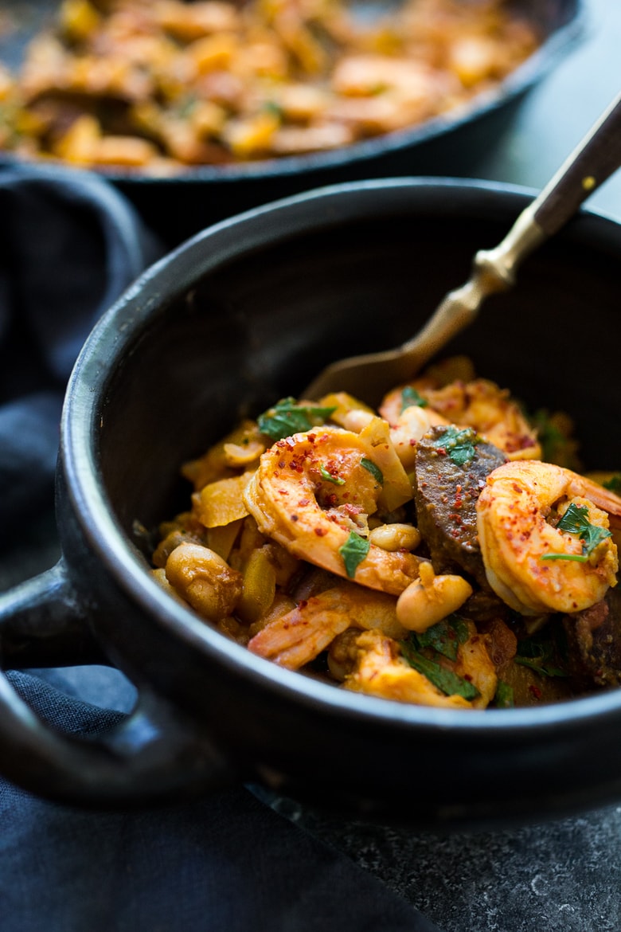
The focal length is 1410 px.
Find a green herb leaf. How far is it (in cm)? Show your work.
Pixel: (439, 674)
Edges: (400, 645), (474, 698)
Apparent size = √((474 - 400)² + (698 - 645)²) = 91 px
Real size ≈ 2.3 cm
Distance = focal length × real size / apparent size = 1410 × 2.3 / 91 = 35.6 cm
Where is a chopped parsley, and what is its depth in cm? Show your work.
Pixel: (291, 418)
Edges: (258, 424), (335, 410)
Apparent size = √((335 - 258)² + (424 - 410)²) = 78 px
Real size ≈ 2.3 cm
Distance = focal length × real size / apparent size = 1410 × 2.3 / 78 = 41.6 cm
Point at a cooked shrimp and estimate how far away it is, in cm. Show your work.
Pixel: (326, 507)
Edges: (275, 444), (399, 593)
Apparent size = √((399 - 275)² + (593 - 444)²) = 194 px
Real size ≈ 5.1 cm
Distance = focal length × real size / apparent size = 1410 × 5.1 / 194 = 37.1 cm
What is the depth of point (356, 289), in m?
0.45
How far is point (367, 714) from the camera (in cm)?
30.5
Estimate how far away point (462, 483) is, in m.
0.37
